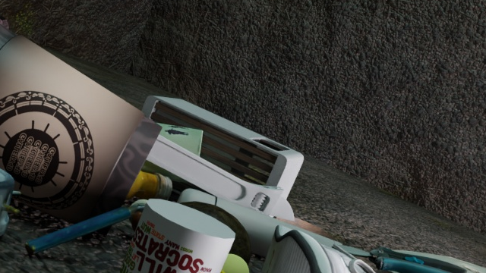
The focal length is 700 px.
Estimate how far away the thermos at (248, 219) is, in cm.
90.8
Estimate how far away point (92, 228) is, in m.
0.615
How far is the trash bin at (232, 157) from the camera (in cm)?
104.9
